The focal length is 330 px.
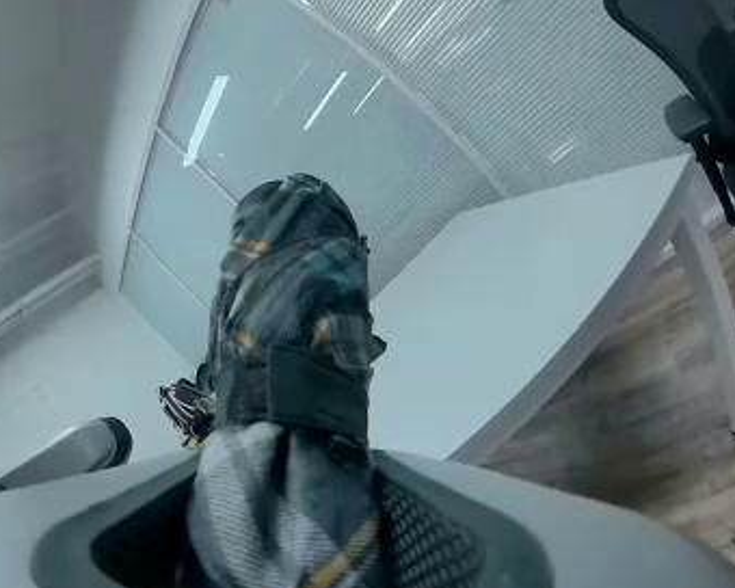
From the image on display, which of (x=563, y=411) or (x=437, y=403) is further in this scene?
(x=563, y=411)

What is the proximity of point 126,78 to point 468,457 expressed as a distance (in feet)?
8.063

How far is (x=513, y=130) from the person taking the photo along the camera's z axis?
117.9 centimetres

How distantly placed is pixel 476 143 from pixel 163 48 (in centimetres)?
171.4

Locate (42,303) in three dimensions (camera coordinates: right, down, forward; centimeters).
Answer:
(-279.9, 12.2, 198.2)

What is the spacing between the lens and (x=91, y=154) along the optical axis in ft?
6.015

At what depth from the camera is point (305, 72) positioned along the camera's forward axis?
1.254 meters

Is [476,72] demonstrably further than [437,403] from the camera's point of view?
Yes

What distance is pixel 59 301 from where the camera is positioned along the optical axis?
2.328m

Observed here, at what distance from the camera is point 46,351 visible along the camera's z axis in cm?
209.6

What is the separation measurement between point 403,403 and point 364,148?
1161 millimetres

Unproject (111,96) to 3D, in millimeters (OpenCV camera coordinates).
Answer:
(-1642, -1334, 1521)

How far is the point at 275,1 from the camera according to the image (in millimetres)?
1089

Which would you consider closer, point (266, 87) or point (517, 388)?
point (517, 388)

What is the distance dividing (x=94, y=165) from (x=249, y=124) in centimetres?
160.6

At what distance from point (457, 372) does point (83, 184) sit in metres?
3.133

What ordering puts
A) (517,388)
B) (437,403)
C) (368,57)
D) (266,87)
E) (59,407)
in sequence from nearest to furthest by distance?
(517,388) → (437,403) → (368,57) → (266,87) → (59,407)

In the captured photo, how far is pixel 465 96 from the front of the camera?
3.805 ft

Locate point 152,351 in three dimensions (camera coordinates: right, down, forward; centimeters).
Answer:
(-212.6, 60.8, 279.7)

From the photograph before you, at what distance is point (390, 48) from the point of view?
44.22 inches

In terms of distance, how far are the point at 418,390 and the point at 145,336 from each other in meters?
3.201

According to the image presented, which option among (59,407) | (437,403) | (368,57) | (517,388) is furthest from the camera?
(59,407)

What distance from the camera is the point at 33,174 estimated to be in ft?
5.949
